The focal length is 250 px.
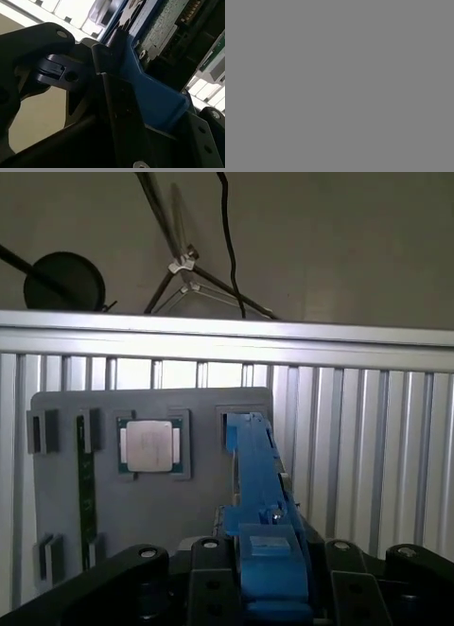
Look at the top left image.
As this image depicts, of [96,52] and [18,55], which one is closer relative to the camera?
[18,55]

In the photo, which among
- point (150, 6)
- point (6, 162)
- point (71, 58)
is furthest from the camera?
point (150, 6)

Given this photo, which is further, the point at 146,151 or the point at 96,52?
the point at 96,52

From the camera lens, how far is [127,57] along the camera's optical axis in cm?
12.9

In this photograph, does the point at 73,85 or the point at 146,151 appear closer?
the point at 146,151

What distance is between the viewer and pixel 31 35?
10.1cm

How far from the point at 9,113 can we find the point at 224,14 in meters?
0.09

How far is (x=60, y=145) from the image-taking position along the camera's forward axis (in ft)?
0.24

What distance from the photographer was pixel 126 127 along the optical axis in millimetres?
79

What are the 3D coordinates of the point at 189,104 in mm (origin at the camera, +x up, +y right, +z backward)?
(-9, 36, -117)

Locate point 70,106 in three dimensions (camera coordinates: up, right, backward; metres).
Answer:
(-0.010, -0.018, -0.110)

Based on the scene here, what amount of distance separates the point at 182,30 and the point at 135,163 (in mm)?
68

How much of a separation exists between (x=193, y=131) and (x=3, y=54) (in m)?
0.07

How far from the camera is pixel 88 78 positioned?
11.3 centimetres

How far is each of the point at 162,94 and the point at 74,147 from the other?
0.05 m

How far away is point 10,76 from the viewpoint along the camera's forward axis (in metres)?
0.08

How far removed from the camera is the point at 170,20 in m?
0.12

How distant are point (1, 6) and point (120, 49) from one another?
0.24 m

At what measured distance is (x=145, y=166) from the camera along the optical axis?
7.0cm

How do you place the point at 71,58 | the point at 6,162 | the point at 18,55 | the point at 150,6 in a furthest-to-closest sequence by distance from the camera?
the point at 150,6
the point at 71,58
the point at 18,55
the point at 6,162

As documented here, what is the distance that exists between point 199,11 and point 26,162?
9.0 cm

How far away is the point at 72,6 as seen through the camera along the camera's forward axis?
12.28 inches

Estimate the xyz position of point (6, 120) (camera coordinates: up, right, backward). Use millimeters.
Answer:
(-9, -28, -69)
